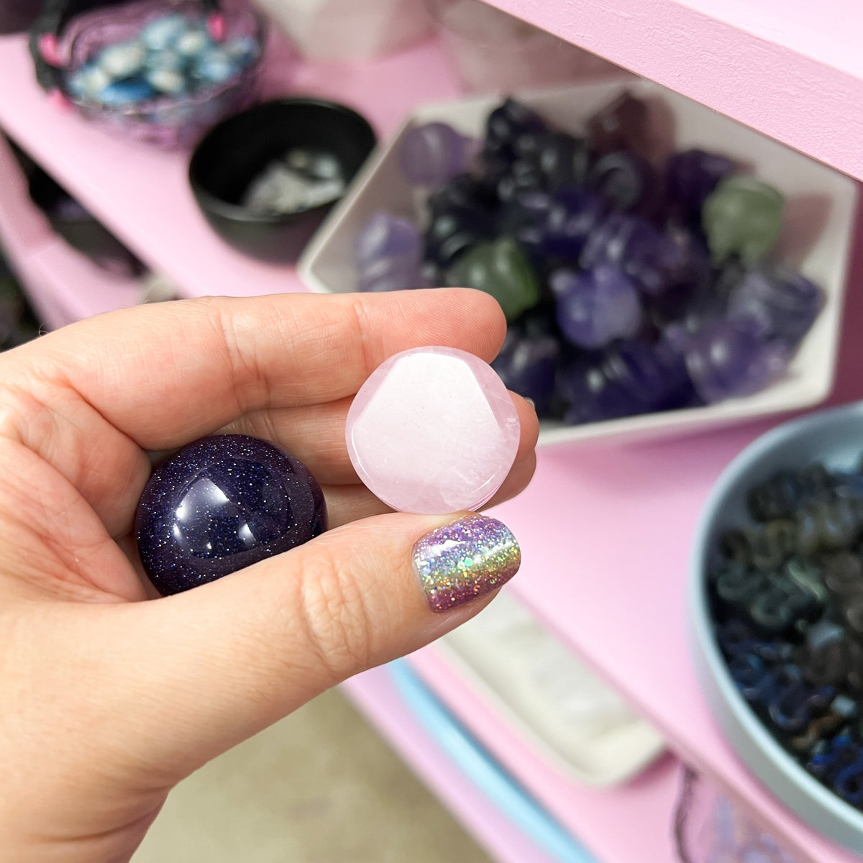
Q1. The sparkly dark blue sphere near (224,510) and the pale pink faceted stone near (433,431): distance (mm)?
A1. 31 mm

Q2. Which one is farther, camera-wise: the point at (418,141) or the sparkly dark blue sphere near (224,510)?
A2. the point at (418,141)

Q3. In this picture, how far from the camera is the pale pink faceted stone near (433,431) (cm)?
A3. 17.2 cm

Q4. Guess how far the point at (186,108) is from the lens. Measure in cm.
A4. 25.8 cm

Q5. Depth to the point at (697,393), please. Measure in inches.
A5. 8.4 in

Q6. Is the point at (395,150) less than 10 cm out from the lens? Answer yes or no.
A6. no

